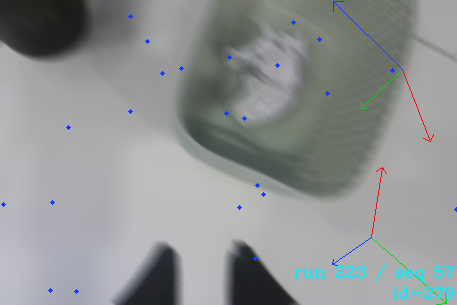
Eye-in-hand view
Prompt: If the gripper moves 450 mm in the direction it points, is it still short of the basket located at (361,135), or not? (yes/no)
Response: no

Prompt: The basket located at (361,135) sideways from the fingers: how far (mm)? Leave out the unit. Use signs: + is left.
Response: -130

